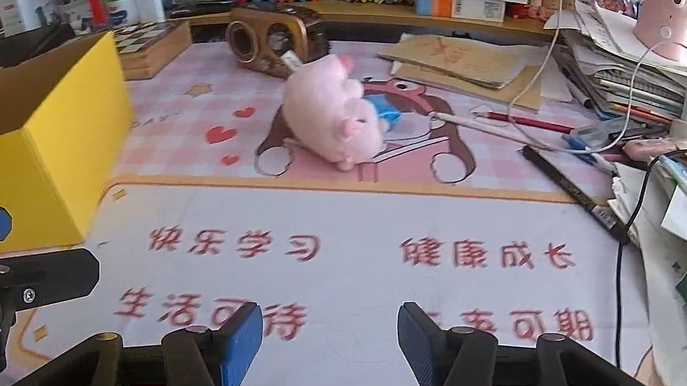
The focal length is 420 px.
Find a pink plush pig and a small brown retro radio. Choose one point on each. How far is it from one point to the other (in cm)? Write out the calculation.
Pink plush pig: at (329, 111), depth ≈ 34.5 cm
Small brown retro radio: at (277, 36), depth ≈ 46.6 cm
Gap across the image ≈ 14.1 cm
Depth gap = 46.6 - 34.5 = 12.1 cm
Straight-line distance = sqrt(gap across the image^2 + depth gap^2) = sqrt(14.1^2 + 12.1^2) = 18.6 cm
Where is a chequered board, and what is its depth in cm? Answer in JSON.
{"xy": [149, 41], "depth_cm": 55.1}
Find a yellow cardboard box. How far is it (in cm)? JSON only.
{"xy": [38, 144], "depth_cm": 24.8}
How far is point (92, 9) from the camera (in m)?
0.637
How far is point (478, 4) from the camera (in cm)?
57.1
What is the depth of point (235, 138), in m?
0.418
